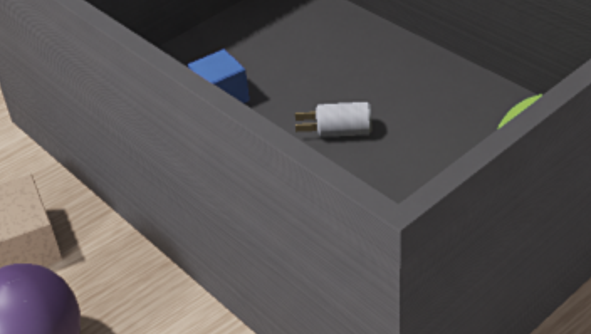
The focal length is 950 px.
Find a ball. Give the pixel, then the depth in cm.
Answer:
[20,323], 51.0 cm

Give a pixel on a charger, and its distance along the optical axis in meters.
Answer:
[338,120], 0.675 meters

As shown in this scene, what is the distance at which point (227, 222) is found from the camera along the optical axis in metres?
0.52

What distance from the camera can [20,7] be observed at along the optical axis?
0.59 m

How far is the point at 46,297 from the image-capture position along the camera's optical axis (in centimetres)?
52.0

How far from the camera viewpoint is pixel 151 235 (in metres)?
0.62

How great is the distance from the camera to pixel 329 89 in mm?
731

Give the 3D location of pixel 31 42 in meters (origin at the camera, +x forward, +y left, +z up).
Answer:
(0.607, 0.172, 0.080)

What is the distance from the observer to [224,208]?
511 millimetres

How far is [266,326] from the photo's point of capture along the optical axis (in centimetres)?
55.0

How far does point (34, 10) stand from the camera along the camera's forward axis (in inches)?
22.58
